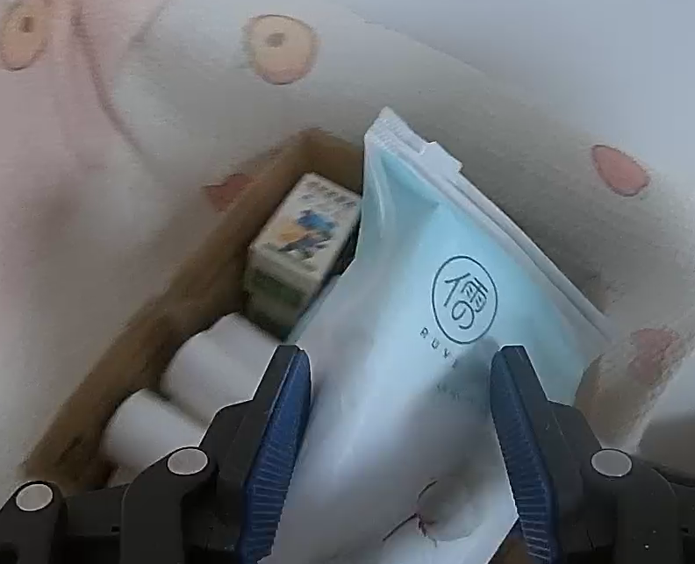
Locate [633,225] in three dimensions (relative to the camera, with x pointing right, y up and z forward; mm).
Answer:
(196, 36, 333)

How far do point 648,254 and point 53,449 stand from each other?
0.38 meters

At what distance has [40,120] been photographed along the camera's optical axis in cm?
41.8

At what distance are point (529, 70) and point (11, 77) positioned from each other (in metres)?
0.44

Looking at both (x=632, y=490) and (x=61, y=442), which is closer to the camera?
(x=632, y=490)

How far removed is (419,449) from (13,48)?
0.47 meters

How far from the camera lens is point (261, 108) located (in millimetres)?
381

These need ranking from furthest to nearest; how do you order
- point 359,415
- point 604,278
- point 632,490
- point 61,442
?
point 604,278 > point 61,442 > point 359,415 > point 632,490

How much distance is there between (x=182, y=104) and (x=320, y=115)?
0.13m

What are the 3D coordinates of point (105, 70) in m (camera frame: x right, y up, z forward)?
(-0.222, 0.180, 0.423)

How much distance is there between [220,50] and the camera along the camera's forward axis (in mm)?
379

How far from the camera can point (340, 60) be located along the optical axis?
1.184 feet

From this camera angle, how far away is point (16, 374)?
40.9 cm

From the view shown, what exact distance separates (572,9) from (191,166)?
0.34 metres

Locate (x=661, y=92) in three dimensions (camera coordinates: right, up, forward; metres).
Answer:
(0.252, 0.150, 0.363)

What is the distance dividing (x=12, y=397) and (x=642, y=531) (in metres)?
0.48

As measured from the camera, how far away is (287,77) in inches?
14.41

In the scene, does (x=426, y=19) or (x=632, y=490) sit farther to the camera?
(x=426, y=19)

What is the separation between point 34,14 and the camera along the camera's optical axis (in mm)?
377

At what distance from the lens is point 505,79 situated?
395 millimetres

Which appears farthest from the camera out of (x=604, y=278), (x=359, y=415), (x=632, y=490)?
(x=604, y=278)

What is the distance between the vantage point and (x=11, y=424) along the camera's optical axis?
38.5 cm

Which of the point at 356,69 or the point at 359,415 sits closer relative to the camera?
the point at 359,415
